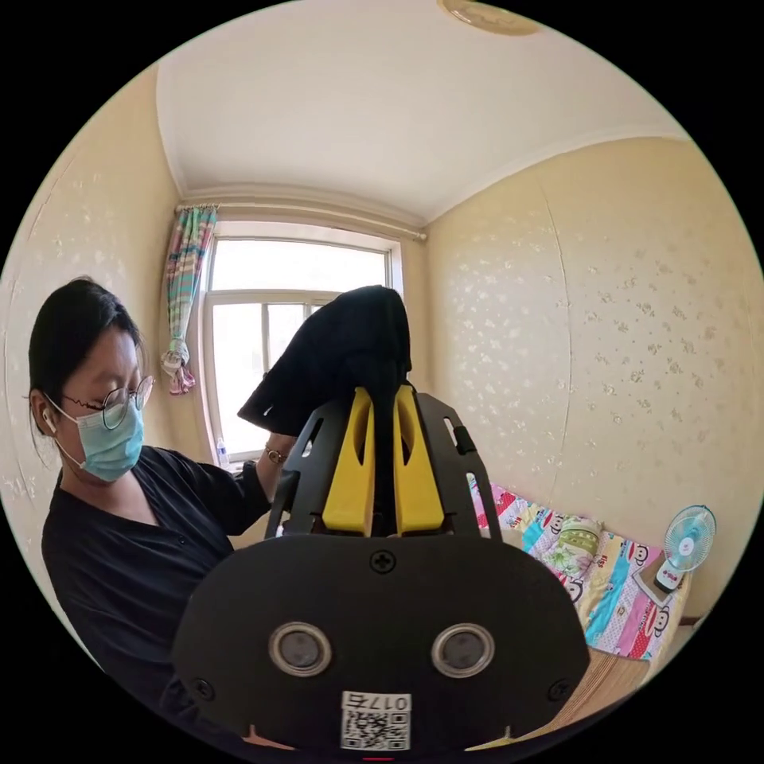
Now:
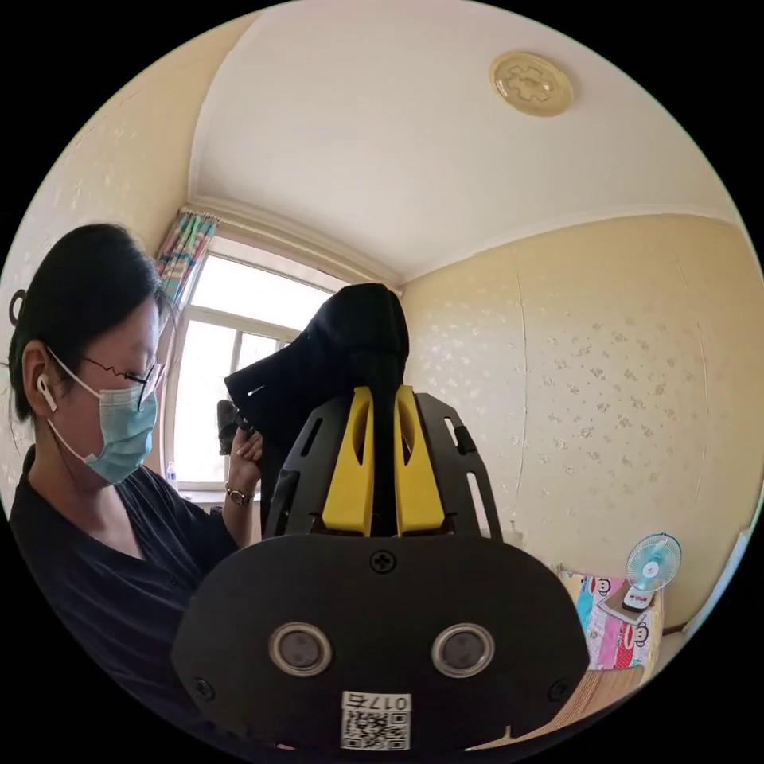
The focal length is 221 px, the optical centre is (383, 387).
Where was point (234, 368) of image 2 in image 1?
[265, 339]
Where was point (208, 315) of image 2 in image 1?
[230, 296]
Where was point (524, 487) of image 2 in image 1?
[570, 437]
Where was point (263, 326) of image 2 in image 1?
[288, 294]
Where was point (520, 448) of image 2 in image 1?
[566, 393]
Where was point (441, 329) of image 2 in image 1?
[471, 268]
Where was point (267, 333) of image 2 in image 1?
[293, 300]
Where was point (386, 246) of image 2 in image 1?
[397, 189]
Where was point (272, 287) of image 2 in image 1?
[289, 254]
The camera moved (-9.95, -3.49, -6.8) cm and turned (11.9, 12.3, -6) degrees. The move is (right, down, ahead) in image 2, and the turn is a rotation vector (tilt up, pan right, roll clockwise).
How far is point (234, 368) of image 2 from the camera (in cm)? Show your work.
Same point in image 1: (265, 339)
Lens distortion: too large to triangulate
Depth by eye ≈ 165.0 cm
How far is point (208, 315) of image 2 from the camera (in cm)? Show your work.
Same point in image 1: (230, 296)
Lens distortion: too large to triangulate
Depth by eye ≈ 152.9 cm
